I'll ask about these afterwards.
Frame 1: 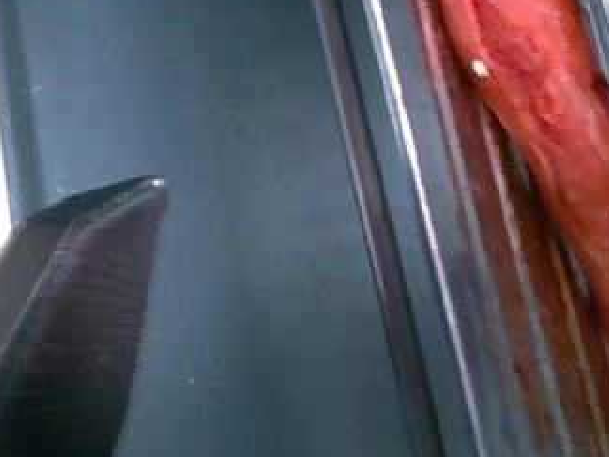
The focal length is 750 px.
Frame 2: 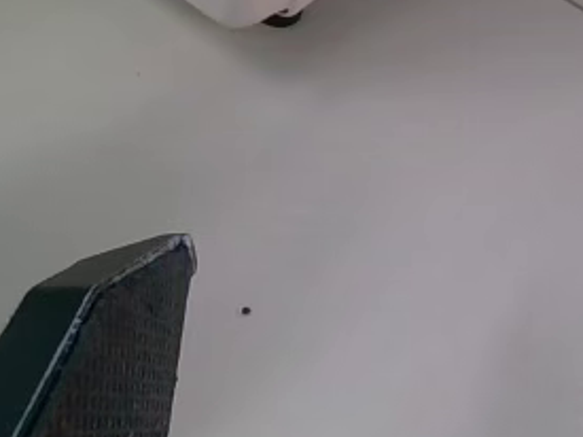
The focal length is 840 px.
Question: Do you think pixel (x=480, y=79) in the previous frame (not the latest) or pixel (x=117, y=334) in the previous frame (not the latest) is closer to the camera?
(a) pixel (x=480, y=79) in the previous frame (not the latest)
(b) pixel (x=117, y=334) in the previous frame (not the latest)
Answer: b

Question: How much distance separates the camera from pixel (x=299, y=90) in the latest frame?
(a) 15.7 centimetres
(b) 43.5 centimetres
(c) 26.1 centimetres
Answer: c

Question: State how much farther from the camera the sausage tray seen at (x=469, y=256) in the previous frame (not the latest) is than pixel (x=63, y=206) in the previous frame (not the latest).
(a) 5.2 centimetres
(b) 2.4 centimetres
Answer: b

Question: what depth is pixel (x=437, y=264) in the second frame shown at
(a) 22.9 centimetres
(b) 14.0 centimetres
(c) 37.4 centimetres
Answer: a

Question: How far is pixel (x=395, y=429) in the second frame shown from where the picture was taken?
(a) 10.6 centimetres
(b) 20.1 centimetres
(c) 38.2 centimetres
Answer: b

